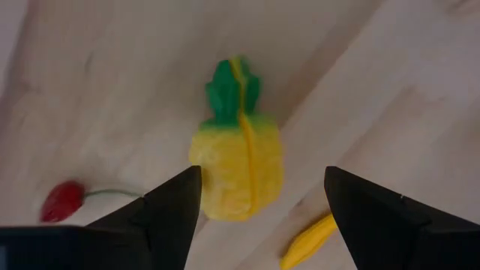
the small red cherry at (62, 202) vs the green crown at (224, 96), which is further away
small red cherry

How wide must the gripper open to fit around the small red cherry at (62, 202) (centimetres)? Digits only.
1.9

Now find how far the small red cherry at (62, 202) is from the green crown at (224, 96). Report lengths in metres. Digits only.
0.119

